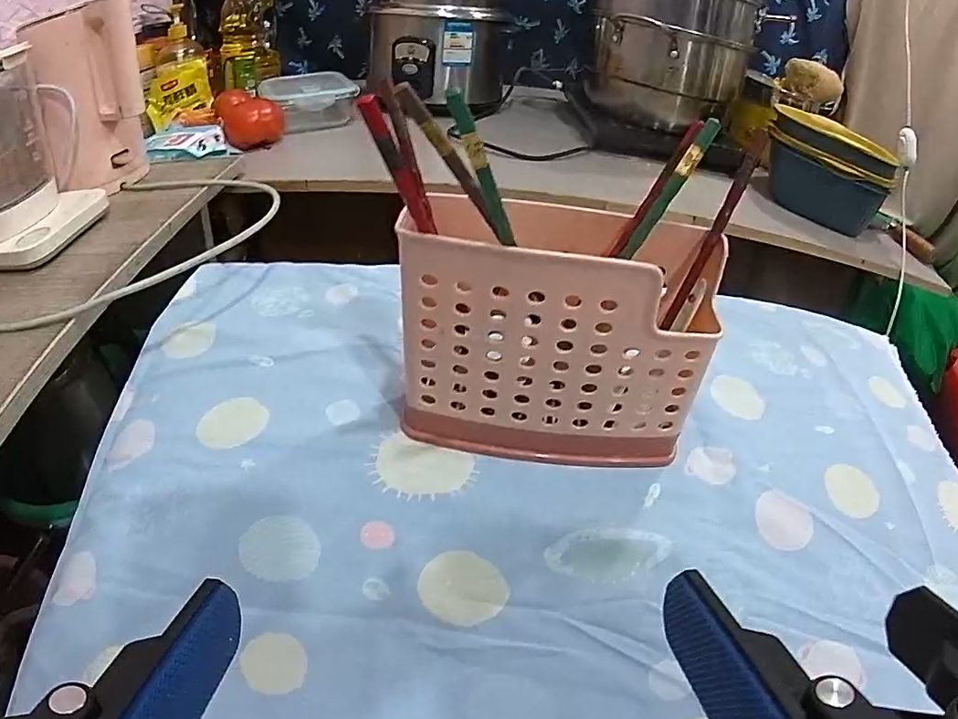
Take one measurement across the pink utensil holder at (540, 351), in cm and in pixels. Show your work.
Physical span ≈ 15.7 cm
Edges: (544, 460), (564, 205)
Span in pixels = sqrt((564 - 544)^2 + (460 - 205)^2) = 256 px
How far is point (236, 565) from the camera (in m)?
0.289
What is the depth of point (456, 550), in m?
0.303
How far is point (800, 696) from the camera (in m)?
0.064
